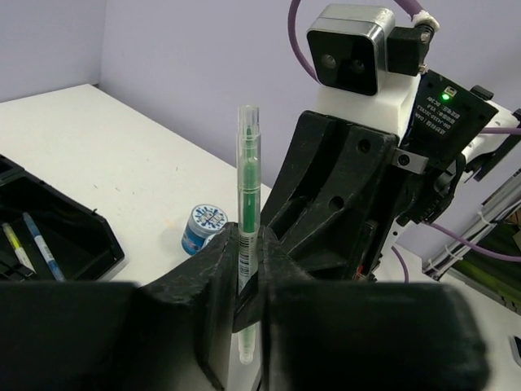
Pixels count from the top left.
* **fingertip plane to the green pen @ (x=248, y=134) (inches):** 0.5
